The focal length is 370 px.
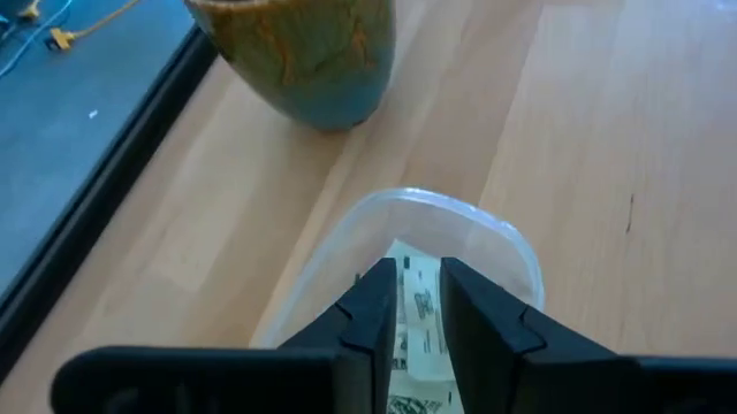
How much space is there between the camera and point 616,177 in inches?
7.85

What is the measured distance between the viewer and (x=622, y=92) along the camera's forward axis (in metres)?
0.220

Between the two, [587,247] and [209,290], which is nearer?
[587,247]

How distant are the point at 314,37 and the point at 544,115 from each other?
143mm

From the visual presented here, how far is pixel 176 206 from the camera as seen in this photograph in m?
0.255

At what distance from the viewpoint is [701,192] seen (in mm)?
187

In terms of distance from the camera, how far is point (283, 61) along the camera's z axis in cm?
17.6

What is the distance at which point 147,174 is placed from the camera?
27.3 cm

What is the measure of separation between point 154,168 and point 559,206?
0.272 metres

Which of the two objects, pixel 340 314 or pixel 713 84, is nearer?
pixel 340 314

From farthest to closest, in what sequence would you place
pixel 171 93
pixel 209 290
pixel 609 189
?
pixel 171 93 > pixel 209 290 > pixel 609 189

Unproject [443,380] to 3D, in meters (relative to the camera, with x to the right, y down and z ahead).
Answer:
(0.033, 0.076, 0.168)

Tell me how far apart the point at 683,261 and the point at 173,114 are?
1.104ft

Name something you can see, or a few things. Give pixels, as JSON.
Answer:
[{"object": "shallow clear tub", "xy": [506, 235]}]

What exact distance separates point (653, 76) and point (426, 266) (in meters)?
0.179

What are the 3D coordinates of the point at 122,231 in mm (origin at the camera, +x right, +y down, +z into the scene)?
(-172, 15, 256)

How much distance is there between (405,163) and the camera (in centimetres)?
23.0

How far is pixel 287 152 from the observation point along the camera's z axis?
25.4cm
